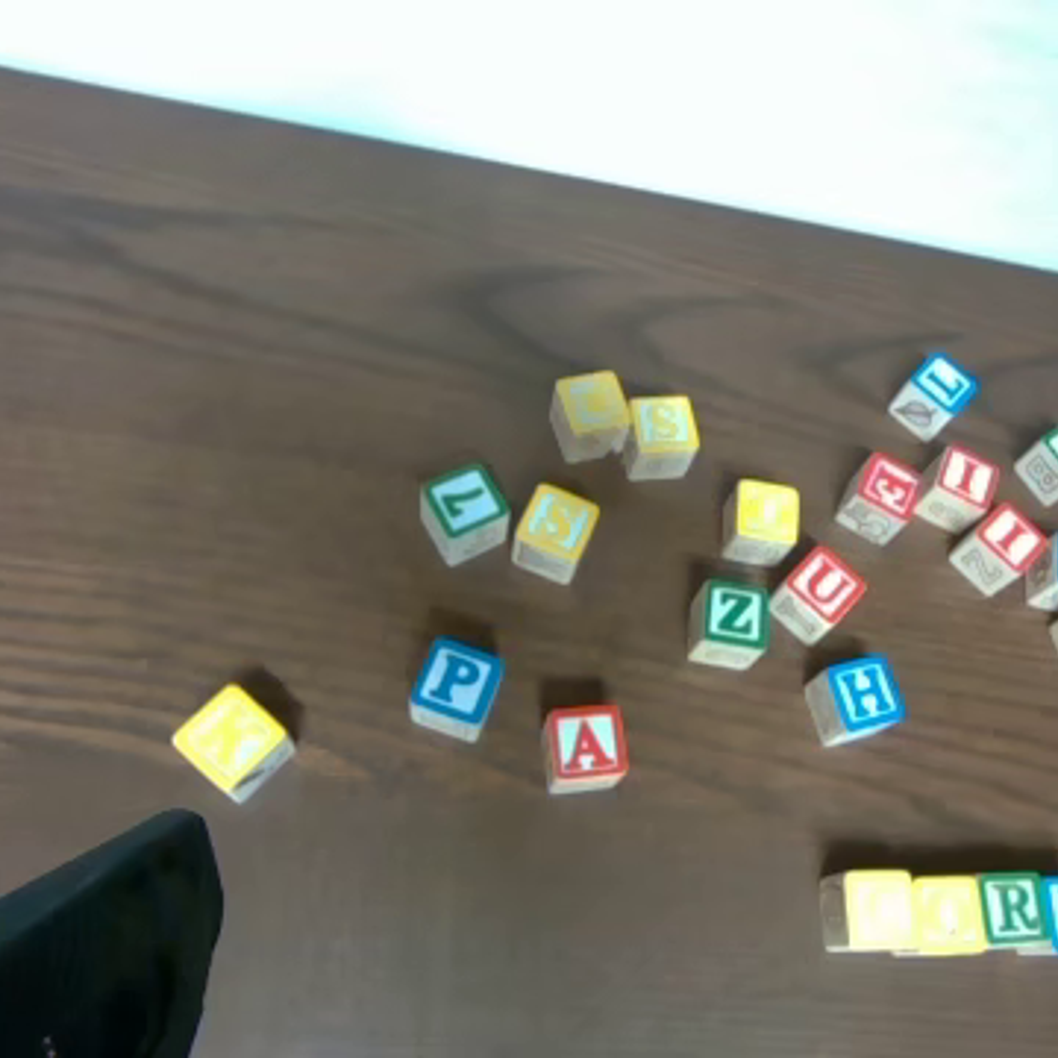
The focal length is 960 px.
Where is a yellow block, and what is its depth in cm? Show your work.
Location: (947, 909)
Edge pixels: (949, 877), (949, 953)
Span in pixels = 953 - 877 = 76 px
Real span ~ 3.0 cm
Depth = focal length * real span / span in pixels = 960 * 3.0 / 76 = 37.9 cm
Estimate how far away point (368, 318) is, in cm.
48.6
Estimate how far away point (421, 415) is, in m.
0.47
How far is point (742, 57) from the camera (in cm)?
48.4
